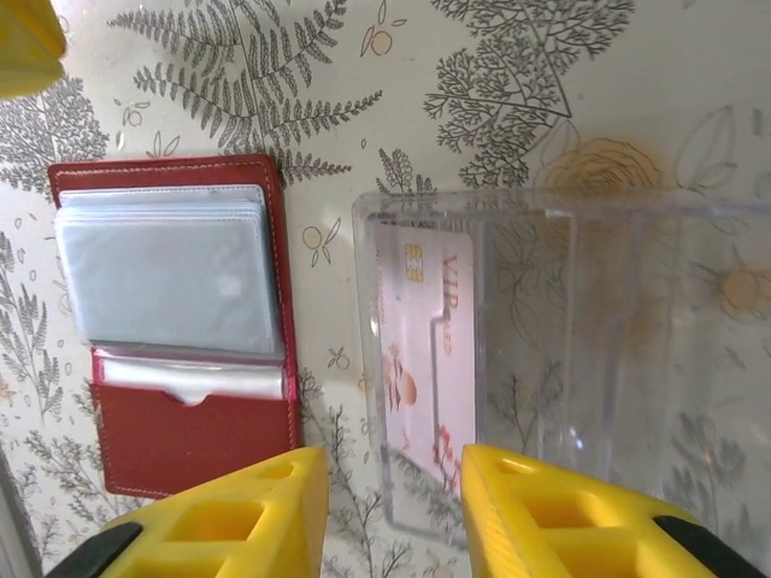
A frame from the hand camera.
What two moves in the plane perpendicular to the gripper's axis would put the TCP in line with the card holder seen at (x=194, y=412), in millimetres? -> To center the card holder seen at (x=194, y=412) on the tool axis, the gripper moves 87 millimetres left and 67 millimetres down.
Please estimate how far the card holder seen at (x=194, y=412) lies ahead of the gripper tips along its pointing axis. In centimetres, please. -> The forward offset of the card holder seen at (x=194, y=412) from the gripper's fingertips along the gripper's axis is 9.7 centimetres.
